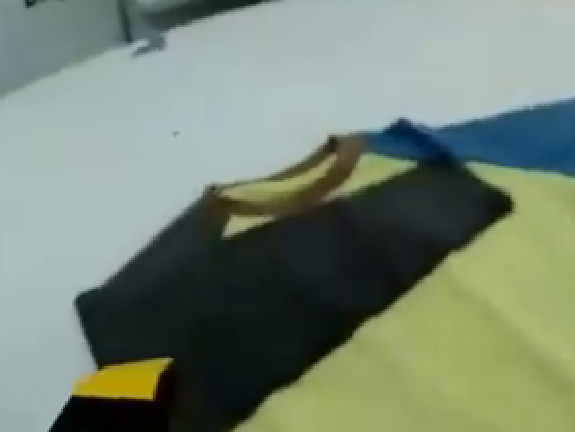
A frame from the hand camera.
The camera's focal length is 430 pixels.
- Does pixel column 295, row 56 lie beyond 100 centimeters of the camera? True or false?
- false
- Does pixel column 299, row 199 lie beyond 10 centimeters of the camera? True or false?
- true
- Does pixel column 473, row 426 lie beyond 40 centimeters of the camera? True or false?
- false
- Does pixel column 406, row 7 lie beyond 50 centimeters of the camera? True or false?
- true
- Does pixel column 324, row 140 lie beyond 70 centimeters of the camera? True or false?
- false
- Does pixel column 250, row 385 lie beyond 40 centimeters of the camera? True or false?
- false
